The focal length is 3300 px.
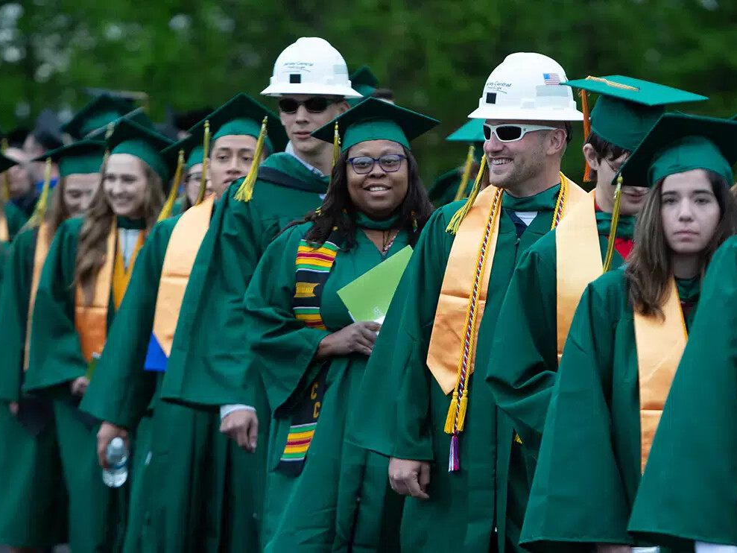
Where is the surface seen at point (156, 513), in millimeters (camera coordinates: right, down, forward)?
(-998, 1115, 15554)

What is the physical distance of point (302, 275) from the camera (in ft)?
44.0

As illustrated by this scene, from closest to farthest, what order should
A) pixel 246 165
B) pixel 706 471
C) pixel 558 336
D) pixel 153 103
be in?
pixel 706 471 → pixel 558 336 → pixel 246 165 → pixel 153 103

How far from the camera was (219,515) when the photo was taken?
15476 millimetres

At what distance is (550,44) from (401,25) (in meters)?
1.59

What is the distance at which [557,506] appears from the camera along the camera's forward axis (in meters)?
9.22

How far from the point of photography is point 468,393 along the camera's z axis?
11.3 metres

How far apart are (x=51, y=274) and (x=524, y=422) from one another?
8.53m

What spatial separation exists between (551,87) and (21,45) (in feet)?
88.3

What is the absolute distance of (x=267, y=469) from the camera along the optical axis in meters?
14.5

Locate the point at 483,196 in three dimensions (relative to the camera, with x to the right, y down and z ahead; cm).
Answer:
(40, -28, 1162)

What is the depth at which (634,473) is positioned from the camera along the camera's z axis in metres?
9.29

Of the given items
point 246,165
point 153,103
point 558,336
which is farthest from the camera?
point 153,103

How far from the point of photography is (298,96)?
15000 mm

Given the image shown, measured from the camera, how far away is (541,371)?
10.4 metres

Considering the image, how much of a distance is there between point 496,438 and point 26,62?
90.4ft

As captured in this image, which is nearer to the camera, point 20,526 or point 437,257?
point 437,257

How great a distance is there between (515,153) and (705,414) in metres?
3.23

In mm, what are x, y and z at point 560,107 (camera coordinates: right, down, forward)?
(680, -597, 11672)

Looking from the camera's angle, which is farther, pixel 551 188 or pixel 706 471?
pixel 551 188

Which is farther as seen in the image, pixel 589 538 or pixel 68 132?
pixel 68 132

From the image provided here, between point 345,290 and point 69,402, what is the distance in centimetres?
577

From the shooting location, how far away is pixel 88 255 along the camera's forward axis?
1817 cm
